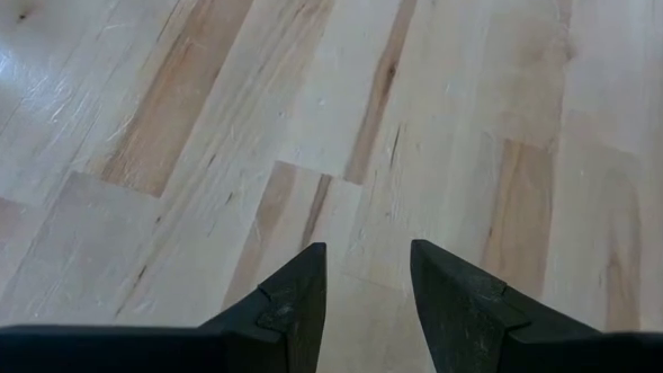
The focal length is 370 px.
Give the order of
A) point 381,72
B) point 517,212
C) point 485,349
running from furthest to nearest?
1. point 381,72
2. point 517,212
3. point 485,349

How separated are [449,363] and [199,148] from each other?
14.2 centimetres

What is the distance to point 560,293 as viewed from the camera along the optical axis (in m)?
0.162

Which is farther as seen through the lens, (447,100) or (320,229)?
(447,100)

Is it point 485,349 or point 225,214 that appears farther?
point 225,214

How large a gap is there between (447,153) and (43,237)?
188 mm

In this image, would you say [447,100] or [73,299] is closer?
[73,299]

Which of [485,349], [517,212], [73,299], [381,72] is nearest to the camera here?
[485,349]

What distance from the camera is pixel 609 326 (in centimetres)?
15.8

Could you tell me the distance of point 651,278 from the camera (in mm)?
166

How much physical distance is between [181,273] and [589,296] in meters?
0.181

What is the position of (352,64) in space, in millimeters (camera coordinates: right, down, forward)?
(11, -64, 194)

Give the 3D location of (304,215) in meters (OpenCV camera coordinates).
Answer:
(-0.012, 0.013, 0.166)

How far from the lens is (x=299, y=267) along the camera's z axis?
0.084 metres

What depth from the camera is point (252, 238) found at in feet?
0.530

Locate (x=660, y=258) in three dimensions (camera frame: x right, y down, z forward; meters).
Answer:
(0.155, 0.034, 0.169)

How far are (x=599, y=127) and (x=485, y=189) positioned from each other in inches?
2.98

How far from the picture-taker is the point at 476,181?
0.580ft

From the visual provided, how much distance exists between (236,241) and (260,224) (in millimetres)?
13

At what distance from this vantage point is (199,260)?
0.515 ft

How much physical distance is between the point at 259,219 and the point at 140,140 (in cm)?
7.0

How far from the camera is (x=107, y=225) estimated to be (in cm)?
15.9

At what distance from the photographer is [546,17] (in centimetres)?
21.3
